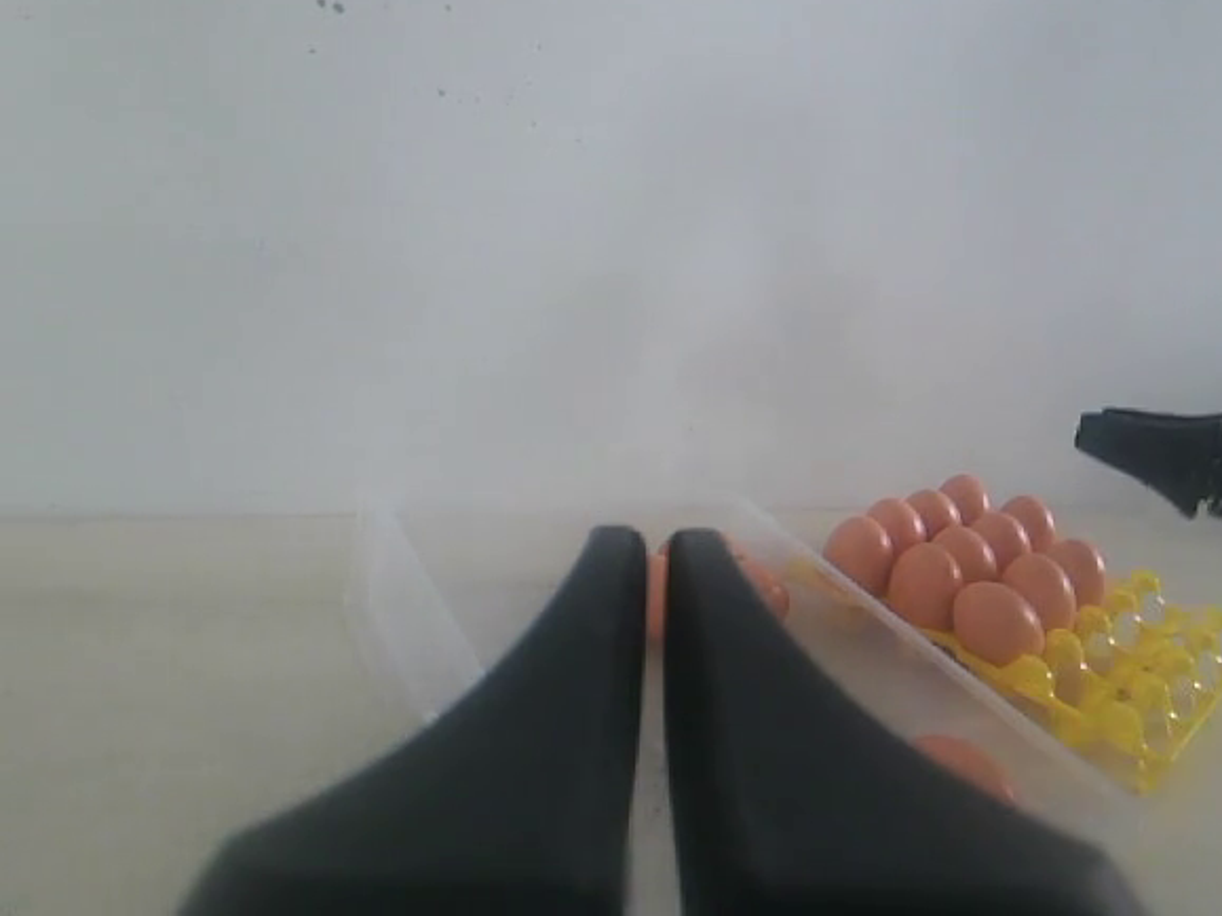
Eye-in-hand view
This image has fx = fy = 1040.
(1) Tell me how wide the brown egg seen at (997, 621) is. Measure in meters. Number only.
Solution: 0.045
